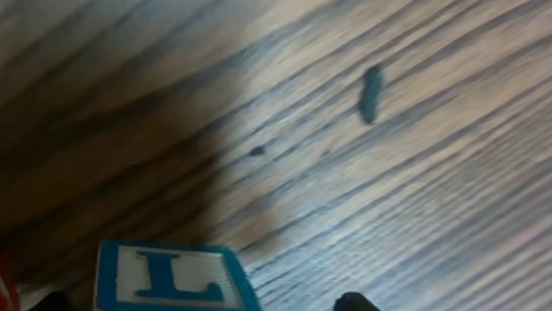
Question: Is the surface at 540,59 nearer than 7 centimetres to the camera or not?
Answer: nope

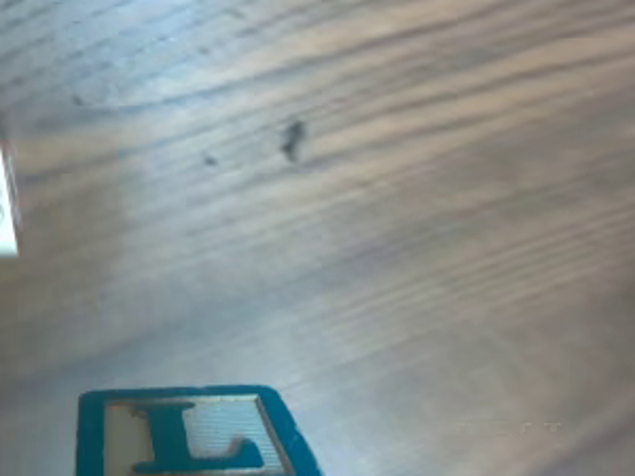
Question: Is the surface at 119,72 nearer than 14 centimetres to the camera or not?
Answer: nope

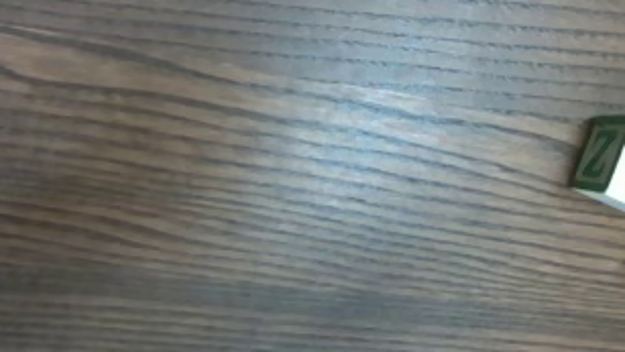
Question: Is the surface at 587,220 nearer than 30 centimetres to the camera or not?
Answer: yep

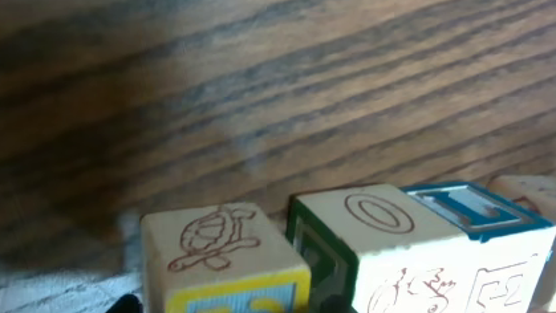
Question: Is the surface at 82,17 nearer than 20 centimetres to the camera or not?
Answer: yep

